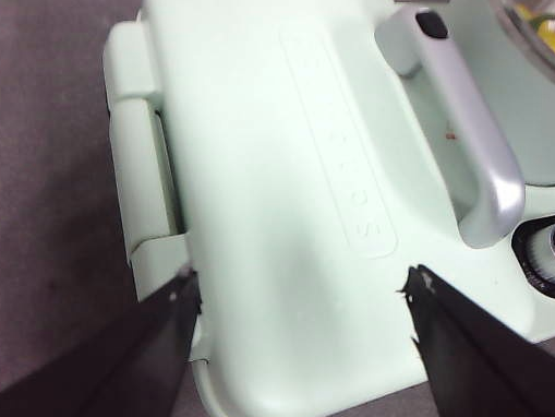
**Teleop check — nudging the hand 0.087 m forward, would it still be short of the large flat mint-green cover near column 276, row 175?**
Yes

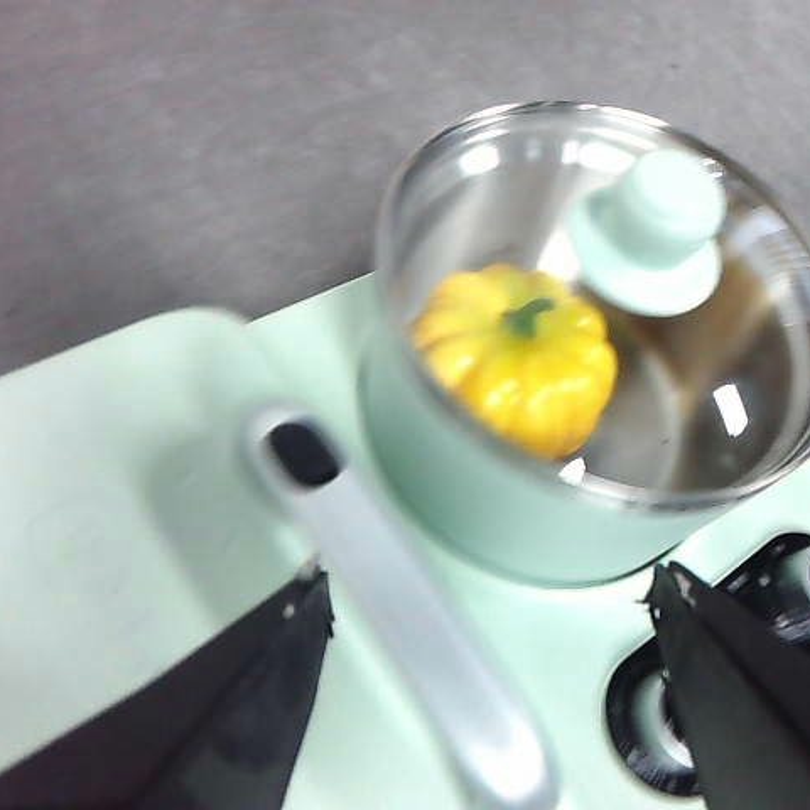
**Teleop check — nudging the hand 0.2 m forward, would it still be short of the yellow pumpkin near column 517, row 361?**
No

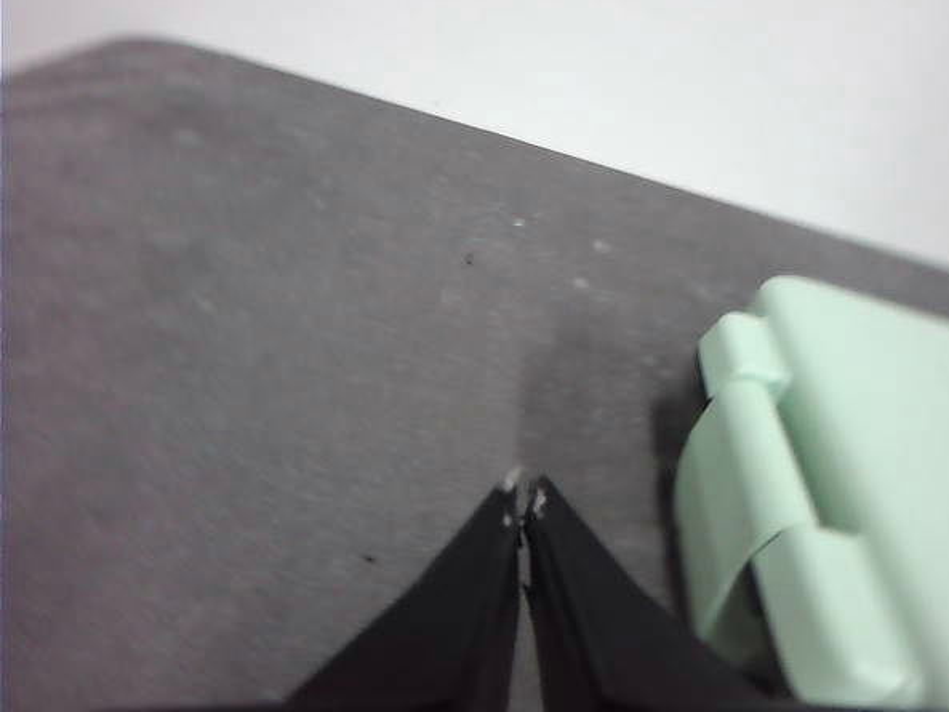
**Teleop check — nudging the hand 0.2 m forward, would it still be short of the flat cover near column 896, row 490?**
No

